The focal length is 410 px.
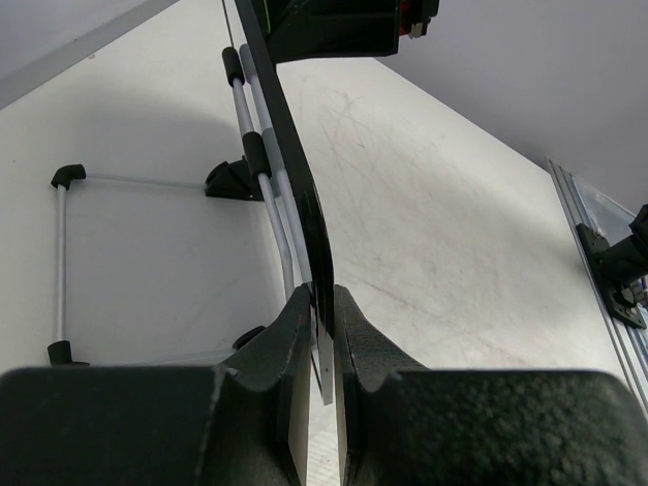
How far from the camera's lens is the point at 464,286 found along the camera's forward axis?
450 millimetres

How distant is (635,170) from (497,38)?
0.428m

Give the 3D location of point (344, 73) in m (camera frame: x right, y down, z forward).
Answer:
(0.032, -0.263, 0.634)

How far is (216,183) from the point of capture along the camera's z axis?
0.346 meters

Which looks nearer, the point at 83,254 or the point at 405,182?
the point at 83,254

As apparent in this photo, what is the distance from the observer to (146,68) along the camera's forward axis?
41.3cm

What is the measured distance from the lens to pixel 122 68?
0.396 meters

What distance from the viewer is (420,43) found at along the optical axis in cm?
75.2

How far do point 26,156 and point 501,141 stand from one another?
0.824 meters

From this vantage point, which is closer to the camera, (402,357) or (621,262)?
(402,357)

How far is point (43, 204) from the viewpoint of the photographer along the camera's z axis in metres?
0.278

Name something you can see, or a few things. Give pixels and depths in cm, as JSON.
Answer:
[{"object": "black-framed board", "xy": [295, 160], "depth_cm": 12.6}]

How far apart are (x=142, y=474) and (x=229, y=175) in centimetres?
33.4

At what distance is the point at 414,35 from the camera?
0.796ft

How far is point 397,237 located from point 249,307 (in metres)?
0.203

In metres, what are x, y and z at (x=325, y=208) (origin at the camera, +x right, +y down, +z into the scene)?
(0.001, -0.035, 0.416)

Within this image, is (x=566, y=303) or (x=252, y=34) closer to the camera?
(x=252, y=34)

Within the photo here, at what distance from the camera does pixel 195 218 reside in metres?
0.331
